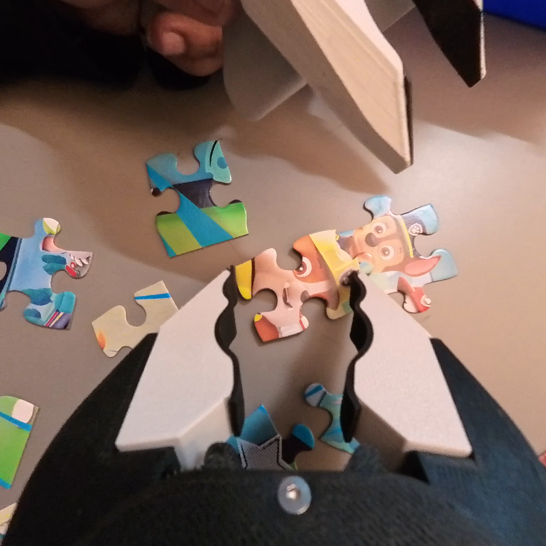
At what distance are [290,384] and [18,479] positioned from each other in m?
0.149

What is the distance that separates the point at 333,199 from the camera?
0.544 ft

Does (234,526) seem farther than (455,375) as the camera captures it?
No

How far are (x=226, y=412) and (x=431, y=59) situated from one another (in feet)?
0.724

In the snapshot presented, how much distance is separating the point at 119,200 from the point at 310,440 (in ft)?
0.557

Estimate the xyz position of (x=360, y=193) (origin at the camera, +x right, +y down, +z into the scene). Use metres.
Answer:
(0.051, -0.044, 0.165)

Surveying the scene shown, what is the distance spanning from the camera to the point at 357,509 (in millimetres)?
44

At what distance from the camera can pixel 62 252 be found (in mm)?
172

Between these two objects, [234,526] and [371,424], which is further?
[371,424]

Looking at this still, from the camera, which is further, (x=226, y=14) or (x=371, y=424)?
(x=226, y=14)

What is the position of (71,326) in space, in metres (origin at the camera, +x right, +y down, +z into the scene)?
(-0.109, 0.030, 0.165)

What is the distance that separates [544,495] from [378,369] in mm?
39

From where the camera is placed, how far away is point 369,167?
167 mm

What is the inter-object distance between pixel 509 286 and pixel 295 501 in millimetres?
164

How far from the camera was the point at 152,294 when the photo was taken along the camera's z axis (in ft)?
0.536

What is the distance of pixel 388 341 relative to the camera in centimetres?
8.5

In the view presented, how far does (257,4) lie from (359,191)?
104mm

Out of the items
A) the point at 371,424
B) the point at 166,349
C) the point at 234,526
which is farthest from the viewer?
the point at 166,349

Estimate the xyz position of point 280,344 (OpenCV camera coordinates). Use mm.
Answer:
(5, 40, 154)

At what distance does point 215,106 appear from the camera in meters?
0.181

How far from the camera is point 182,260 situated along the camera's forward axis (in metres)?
0.166

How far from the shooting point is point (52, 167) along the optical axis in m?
0.182

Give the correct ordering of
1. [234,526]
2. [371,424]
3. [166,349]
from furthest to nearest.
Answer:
[166,349] > [371,424] > [234,526]
